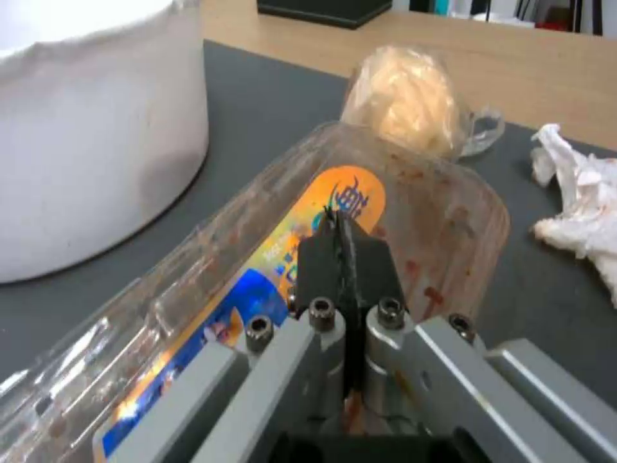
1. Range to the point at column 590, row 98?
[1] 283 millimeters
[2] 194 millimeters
1
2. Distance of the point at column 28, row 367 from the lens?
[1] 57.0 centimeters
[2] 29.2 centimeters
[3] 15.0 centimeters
3
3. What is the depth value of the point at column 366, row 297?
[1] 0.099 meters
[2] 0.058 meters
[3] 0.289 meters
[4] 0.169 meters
1
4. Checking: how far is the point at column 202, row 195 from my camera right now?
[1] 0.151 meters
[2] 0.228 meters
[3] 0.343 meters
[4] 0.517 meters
2
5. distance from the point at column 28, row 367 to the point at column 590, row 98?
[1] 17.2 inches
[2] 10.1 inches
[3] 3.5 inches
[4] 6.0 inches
1
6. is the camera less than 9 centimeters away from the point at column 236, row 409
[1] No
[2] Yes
2
